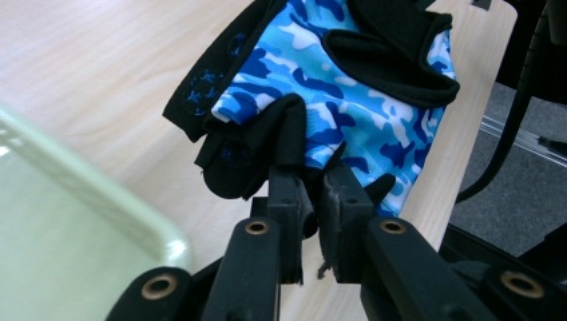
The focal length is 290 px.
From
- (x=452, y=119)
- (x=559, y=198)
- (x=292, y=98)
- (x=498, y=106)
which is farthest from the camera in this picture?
(x=498, y=106)

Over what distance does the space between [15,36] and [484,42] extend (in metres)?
0.48

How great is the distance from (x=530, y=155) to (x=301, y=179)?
4.254 ft

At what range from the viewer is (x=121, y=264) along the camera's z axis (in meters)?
0.17

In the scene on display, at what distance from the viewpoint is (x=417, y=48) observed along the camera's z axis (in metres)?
0.10

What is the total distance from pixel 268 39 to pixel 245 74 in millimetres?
13

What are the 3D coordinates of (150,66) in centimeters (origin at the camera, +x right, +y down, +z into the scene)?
(-12.0, -8.5, 26.0)

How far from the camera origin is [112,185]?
7.74 inches

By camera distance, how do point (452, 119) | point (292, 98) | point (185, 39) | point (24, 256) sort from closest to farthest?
point (292, 98)
point (24, 256)
point (452, 119)
point (185, 39)

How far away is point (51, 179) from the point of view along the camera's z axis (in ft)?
0.64

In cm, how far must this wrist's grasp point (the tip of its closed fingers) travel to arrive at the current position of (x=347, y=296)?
9.7

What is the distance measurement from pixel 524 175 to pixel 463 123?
1005mm

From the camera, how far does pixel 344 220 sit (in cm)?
7.6

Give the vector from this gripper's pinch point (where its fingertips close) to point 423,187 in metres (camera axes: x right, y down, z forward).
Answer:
(0.094, 0.013, 0.101)

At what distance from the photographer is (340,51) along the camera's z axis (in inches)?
3.87

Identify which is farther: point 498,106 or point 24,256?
point 498,106

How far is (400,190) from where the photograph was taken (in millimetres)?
108

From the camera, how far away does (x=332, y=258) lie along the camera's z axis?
0.08 meters

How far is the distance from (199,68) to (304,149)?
1.77 inches

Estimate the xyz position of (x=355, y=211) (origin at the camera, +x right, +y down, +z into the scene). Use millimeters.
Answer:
(19, 13, 76)

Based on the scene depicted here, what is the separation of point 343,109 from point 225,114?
3.8cm

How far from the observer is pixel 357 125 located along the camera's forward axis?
98mm

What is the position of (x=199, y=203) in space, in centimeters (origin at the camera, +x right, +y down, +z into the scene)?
(-5.6, 2.9, 19.5)

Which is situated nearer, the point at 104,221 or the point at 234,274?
the point at 234,274

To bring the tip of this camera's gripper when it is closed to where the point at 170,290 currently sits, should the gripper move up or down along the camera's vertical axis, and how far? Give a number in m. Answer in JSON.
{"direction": "down", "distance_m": 0.018}

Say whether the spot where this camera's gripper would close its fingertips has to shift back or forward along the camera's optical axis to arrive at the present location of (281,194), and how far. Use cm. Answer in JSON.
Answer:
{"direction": "back", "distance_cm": 3.2}
